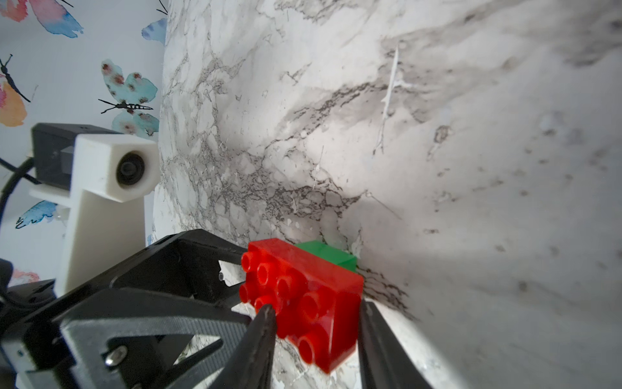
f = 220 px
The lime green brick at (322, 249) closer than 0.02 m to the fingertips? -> no
